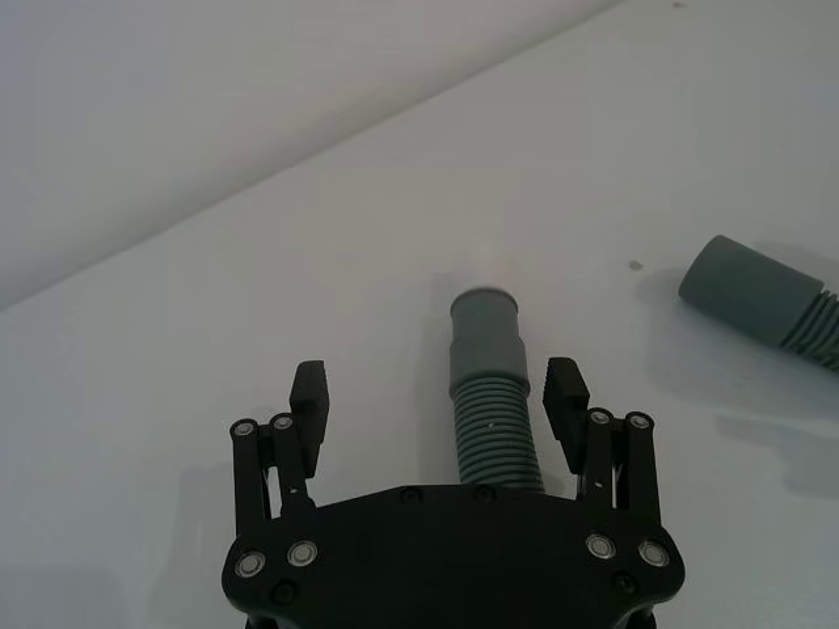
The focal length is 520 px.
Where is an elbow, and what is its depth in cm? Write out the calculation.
Pixel: (492, 393)
Edges: (449, 397), (529, 387)
Size in the image = √((529 - 449)² + (397 - 387)²) = 81 px
Actual size ≈ 2.6 cm
Depth = focal length · actual size / size in the image = 520 · 2.6 / 81 = 16.7 cm
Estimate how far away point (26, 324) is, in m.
0.191
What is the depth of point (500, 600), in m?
0.081
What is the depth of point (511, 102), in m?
0.314
